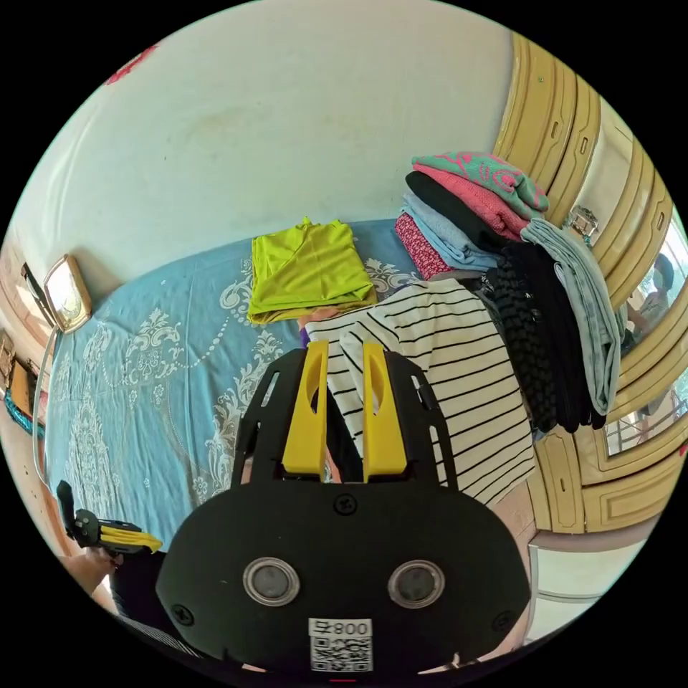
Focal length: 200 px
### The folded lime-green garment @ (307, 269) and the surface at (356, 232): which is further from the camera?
The surface at (356, 232)

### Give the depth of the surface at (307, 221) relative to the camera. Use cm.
79.4cm

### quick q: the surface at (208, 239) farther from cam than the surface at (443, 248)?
Yes

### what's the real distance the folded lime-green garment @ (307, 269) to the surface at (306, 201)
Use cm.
48.2cm

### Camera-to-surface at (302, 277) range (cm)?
64.8cm

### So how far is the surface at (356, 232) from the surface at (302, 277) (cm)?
49.0cm

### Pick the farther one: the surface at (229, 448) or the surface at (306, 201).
The surface at (306, 201)

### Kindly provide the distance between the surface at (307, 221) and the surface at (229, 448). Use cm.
92.3cm

